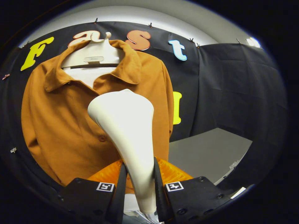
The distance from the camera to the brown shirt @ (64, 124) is 0.148 meters.
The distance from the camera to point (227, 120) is 0.790 meters.
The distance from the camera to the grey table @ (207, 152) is 0.352 meters.
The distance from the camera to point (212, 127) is 0.925 meters.
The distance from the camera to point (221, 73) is 0.789 meters.
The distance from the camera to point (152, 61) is 0.236 meters.
